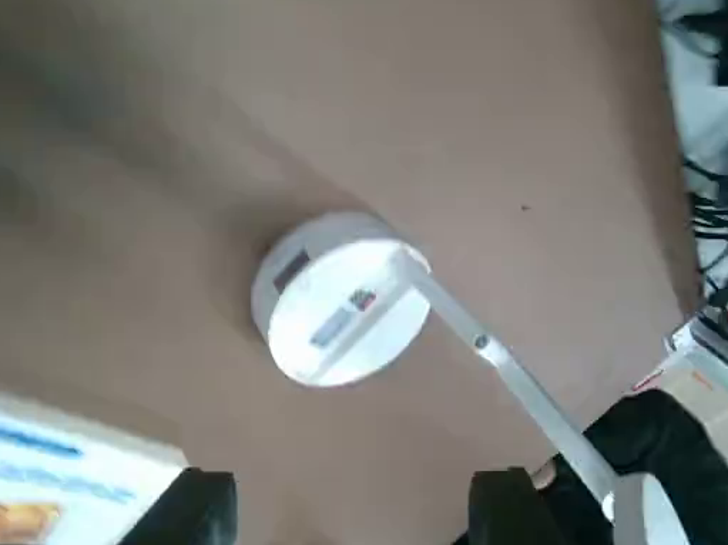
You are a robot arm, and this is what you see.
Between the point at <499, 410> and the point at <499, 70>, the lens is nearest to the point at <499, 70>.
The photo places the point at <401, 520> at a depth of 24.9 inches.
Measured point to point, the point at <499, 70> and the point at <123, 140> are 8.7 inches apart.
